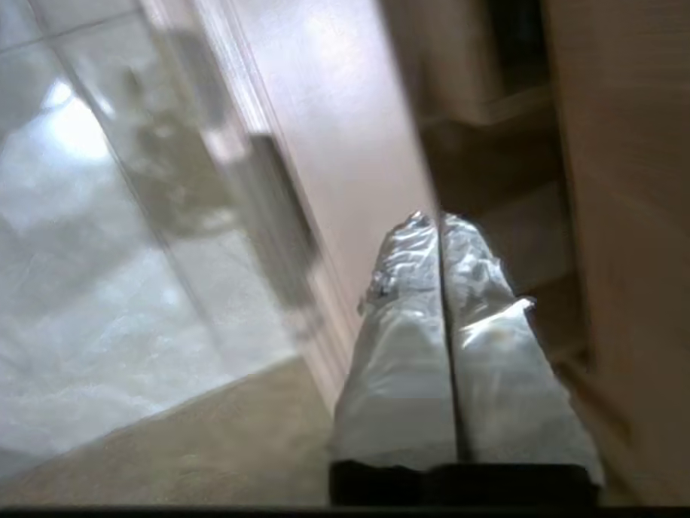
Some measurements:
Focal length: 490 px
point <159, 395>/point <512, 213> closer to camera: point <512, 213>
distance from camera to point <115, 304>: 0.808 m
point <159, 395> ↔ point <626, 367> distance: 0.762 m
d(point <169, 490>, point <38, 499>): 0.259 m
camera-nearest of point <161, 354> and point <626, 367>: point <626, 367>
